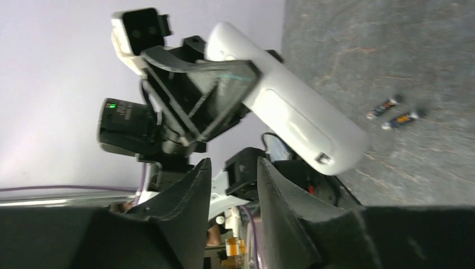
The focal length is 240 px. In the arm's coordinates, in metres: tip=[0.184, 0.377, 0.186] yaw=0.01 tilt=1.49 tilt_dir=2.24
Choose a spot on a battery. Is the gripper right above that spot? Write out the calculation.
Battery: at (395, 100)
Going straight down, the gripper lands at: (331, 161)
Offset right in the image ~ -0.065 m (measured in the arm's xy plane; from this camera angle, the point appears right of the landing spot)
Offset up in the image ~ 0.053 m
Image right, in the arm's axes = (cos(yaw), sin(yaw)) = (cos(0.01), sin(0.01)) = (1.000, 0.010)
Image up, in the arm's axes = (-sin(yaw), cos(yaw)) = (-0.010, 1.000)
Move = offset right * image right + offset up * image up = -0.065 * (1.000, 0.010) + 0.053 * (-0.010, 1.000) = (-0.066, 0.052) m
Target = tip + move = (0.184, 0.377) + (-0.066, 0.052) = (0.118, 0.429) m
Distance to move = sqrt((-0.066)**2 + 0.052**2) = 0.084 m
Lined up (within 0.02 m)? 0.084 >= 0.02, so no
